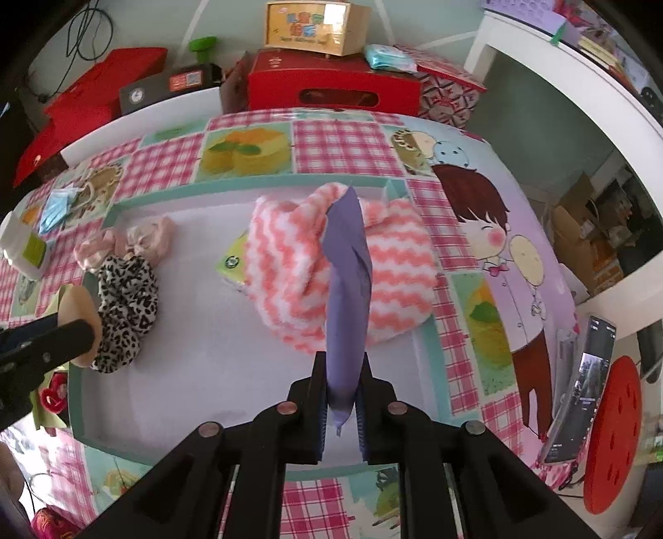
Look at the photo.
1. What's the range from the camera to the purple wipes pack seen at (x=347, y=290)? Round it. Don't use digits.
seven centimetres
2. What's the range from the camera to the surface at (x=298, y=324)? Round it. Don't use digits.
sixteen centimetres
3. What's the range from the camera to the surface at (x=384, y=127)? Round it. Don't use digits.
thirty-one centimetres
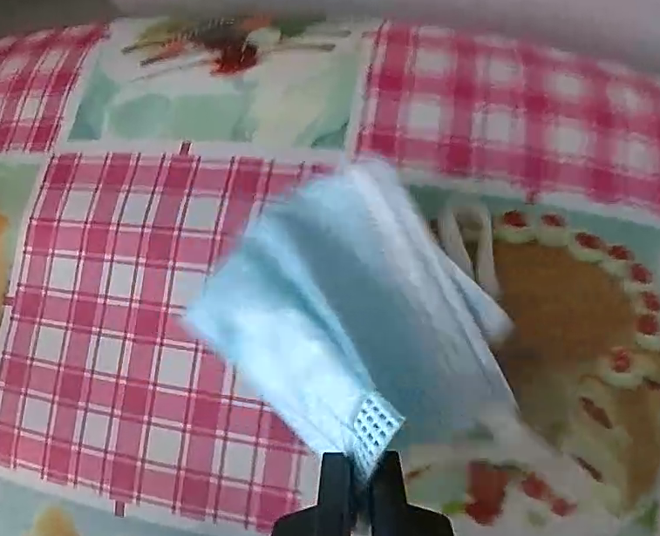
4. What's the range from the camera to the blue face mask seen at (x=346, y=308)? Round it. Don't use digits.
twelve centimetres
5. What's the range from the camera to the checked tablecloth seen at (x=146, y=360)? Round it. Don't use digits.
seventeen centimetres
6. What's the range from the camera to the surface at (x=59, y=136)? Round it. Don't use digits.
twenty centimetres
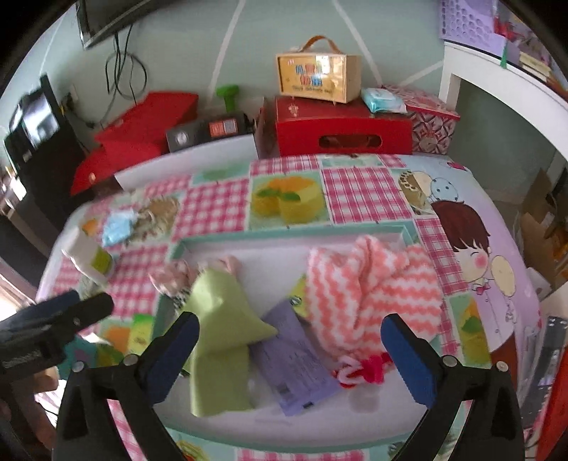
7. What's the range from the camera to the surface at (x=360, y=325)? Round it. Don't use digits.
seventeen centimetres
8. What's the range from the camera to the purple packet seen at (x=295, y=358)? Round it. Don't use digits.
eighteen centimetres
9. What's the range from the camera to the green cloth seen at (x=217, y=319)? Round it. Don't use digits.
fifteen centimetres
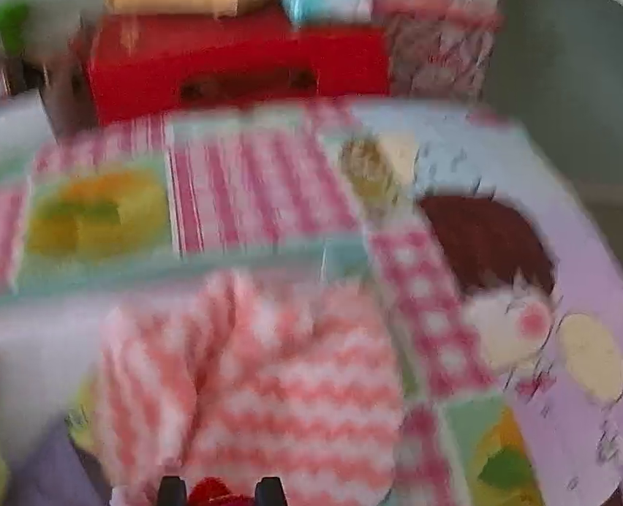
10. What's the range from the camera to the surface at (x=124, y=82)? Round it. Don't use digits.
forty-three centimetres
11. What's the range from the camera to the fluffy pink-and-white zigzag towel seen at (x=278, y=383)? Round it. Don't use digits.
nineteen centimetres
12. What's the range from the camera to the surface at (x=335, y=126)? Round it. Don't use digits.
thirty-nine centimetres
